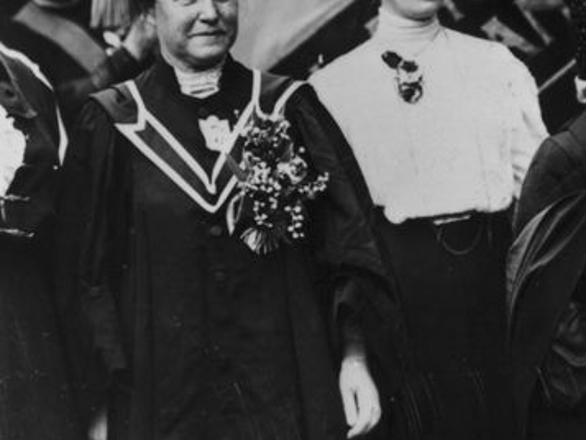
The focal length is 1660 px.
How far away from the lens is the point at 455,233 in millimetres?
6138

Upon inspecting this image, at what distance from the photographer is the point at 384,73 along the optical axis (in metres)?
6.26

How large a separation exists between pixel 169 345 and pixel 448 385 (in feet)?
3.42

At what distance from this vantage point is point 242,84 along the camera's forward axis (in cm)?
612

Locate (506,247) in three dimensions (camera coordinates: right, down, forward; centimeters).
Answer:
(80, 10, 615)

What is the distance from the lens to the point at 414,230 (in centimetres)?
613

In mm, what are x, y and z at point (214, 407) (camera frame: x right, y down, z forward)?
(-280, 671, 5952)

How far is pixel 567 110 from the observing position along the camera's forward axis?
20.4 ft

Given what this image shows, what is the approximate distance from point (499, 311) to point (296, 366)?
0.80m

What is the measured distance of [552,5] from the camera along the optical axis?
631cm

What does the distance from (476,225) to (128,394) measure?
1.42 metres

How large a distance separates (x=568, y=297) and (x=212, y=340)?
1.30 meters

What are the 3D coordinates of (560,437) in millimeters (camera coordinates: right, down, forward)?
(984, 802, 6059)

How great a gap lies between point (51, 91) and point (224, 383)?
1271 millimetres

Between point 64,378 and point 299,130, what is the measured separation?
1.24m

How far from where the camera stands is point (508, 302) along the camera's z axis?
6132mm

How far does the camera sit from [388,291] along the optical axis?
6.03 metres

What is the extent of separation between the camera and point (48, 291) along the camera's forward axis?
19.9ft
